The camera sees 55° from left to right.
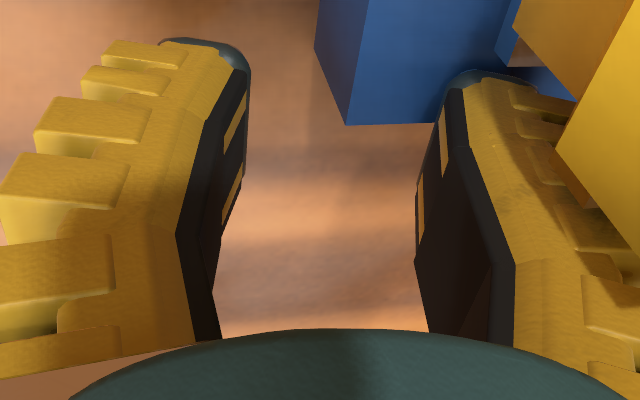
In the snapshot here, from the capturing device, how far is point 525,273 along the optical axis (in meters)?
0.080

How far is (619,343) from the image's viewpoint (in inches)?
2.82

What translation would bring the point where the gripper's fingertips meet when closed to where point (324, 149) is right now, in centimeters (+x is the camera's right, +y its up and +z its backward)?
(-0.2, 0.5, -4.8)

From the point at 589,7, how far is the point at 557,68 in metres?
0.011

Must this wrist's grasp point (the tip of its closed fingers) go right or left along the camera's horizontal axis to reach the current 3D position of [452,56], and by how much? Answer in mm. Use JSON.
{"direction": "right", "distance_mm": 22}

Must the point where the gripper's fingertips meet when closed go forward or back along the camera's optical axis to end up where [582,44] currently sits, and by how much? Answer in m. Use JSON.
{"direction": "back", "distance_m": 0.028}

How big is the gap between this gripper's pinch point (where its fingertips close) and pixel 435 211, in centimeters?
2.3

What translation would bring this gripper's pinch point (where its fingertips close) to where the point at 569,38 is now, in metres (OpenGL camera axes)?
(0.035, 0.016, 0.025)

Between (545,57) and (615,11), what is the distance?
0.016m

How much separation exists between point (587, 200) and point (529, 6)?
3.8 cm

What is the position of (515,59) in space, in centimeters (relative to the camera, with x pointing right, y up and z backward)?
(3.6, 2.6, -11.3)

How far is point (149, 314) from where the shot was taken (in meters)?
0.066

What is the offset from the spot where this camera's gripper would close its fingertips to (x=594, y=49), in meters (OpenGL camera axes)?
(0.036, 0.013, 0.030)

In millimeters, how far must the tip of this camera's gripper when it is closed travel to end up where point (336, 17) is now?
29

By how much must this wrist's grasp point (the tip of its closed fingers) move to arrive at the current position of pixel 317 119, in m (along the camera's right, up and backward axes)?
(-0.004, 0.012, -0.040)

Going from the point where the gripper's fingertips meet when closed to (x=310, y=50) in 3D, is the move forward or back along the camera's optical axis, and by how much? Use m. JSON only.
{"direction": "forward", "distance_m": 0.026}

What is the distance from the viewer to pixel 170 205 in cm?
8.1

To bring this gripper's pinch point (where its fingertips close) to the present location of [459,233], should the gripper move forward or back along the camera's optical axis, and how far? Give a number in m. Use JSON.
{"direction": "back", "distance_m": 0.023}

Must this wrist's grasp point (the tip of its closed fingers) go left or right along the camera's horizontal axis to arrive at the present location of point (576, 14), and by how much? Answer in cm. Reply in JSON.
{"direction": "right", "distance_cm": 3.5}

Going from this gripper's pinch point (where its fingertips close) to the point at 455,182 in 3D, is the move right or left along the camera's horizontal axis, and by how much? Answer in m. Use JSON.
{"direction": "right", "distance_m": 0.019}
